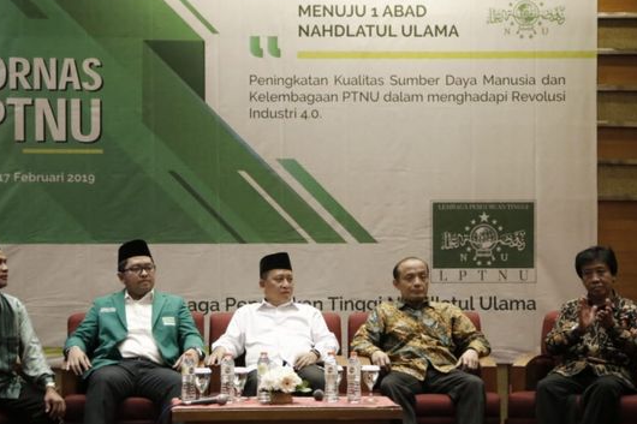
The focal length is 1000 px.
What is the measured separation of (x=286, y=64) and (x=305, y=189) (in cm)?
72

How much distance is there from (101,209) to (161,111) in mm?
652

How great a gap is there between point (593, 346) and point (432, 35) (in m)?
2.07

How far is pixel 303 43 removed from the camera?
5.74 m

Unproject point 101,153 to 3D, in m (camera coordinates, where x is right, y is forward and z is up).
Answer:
(-1.22, 5.59, 0.33)

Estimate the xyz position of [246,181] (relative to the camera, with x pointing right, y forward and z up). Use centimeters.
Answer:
(-41, 569, 17)

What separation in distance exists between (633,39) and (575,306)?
6.36 feet

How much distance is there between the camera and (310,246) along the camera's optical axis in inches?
225

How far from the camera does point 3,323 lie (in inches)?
177

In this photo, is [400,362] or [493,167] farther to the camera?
[493,167]

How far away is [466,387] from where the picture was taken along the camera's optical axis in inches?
181

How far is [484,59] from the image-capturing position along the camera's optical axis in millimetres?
5840

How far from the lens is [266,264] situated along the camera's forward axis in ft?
16.7

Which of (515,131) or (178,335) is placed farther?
(515,131)

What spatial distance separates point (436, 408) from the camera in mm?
4618

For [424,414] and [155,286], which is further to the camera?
[155,286]

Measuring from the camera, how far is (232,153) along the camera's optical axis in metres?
5.69

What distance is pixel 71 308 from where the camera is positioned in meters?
5.54

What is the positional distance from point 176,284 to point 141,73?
121 cm

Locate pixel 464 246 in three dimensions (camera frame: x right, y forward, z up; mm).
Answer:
(833, 5770, -200)

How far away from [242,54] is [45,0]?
1142 mm
